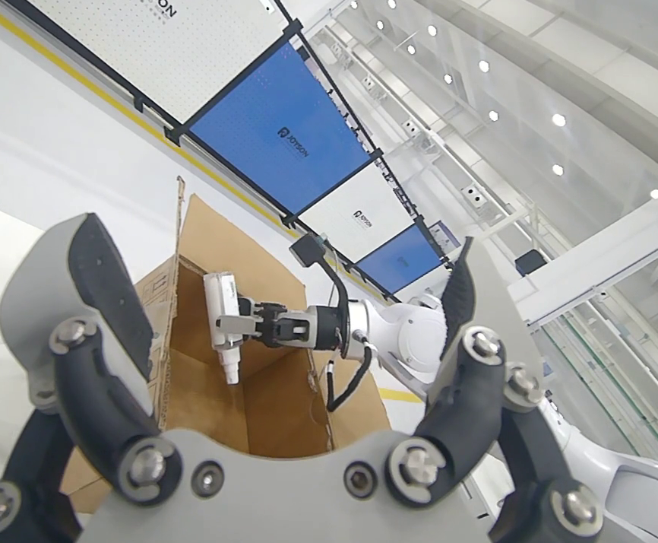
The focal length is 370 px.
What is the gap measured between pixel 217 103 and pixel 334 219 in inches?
73.69

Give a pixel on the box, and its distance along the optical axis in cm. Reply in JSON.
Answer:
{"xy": [254, 414], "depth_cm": 64.2}

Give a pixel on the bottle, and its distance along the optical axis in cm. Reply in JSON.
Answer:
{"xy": [221, 296], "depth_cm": 43.0}

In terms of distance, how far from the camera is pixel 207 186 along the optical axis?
252.1 cm

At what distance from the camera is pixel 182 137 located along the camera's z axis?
8.363 ft

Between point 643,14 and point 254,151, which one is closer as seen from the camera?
point 254,151

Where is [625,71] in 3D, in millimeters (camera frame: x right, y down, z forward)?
(5883, -3896, 6998)

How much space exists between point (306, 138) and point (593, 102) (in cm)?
811.3

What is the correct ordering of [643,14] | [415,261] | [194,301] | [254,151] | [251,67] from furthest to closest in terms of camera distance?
[643,14]
[415,261]
[254,151]
[251,67]
[194,301]

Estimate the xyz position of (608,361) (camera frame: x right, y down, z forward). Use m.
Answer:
(6.287, 2.029, 8.922)

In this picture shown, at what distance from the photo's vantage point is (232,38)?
203.4 cm

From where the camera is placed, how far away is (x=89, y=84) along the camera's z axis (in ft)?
5.960

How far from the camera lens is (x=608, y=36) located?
719.1 cm

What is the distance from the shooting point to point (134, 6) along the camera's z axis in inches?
66.33

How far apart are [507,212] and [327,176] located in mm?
6625

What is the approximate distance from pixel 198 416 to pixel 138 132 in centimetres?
209.0

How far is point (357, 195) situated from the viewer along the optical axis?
373.9 cm

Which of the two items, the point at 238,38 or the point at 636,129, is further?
the point at 636,129

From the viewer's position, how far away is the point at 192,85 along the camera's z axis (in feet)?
7.117
